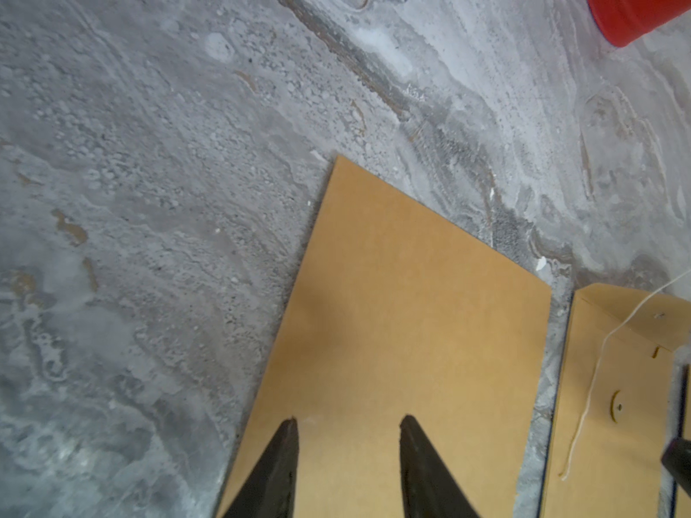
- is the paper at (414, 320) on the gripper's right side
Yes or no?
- Yes
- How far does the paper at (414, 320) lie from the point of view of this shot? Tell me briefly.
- About 14.7 centimetres from the camera.
